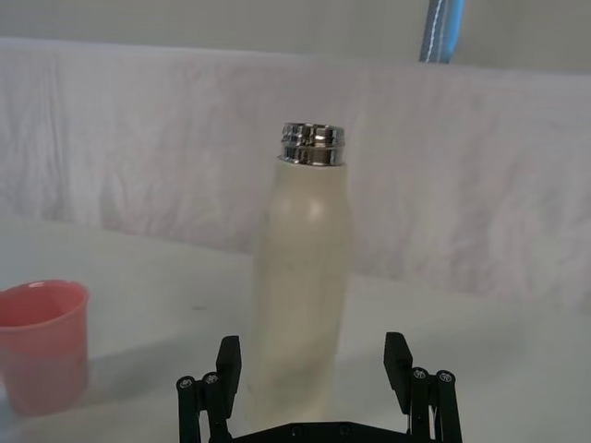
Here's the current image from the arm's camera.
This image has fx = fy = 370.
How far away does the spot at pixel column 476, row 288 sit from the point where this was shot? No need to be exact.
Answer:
57 cm.
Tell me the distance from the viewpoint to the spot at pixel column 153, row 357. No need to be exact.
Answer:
34 cm.
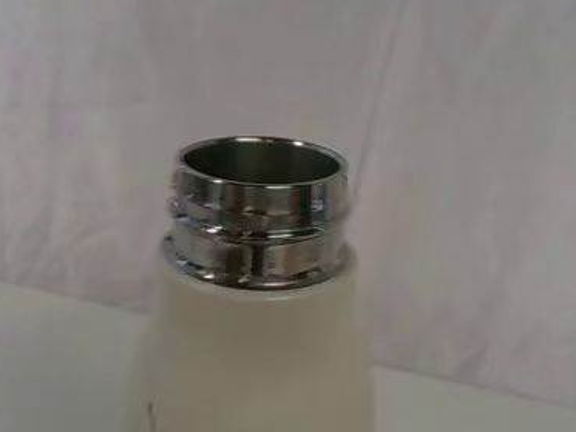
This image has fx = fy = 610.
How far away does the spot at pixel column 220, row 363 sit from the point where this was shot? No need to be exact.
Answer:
14 cm.
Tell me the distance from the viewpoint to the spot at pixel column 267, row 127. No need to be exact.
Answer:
48 cm.
